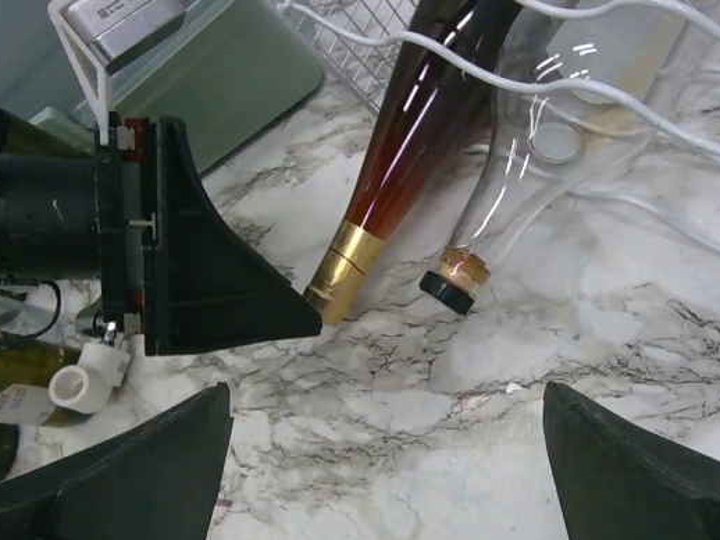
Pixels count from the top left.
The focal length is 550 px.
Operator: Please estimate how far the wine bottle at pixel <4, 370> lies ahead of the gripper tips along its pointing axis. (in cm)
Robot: 16.8 cm.
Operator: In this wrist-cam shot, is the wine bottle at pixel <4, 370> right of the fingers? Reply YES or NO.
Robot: NO.
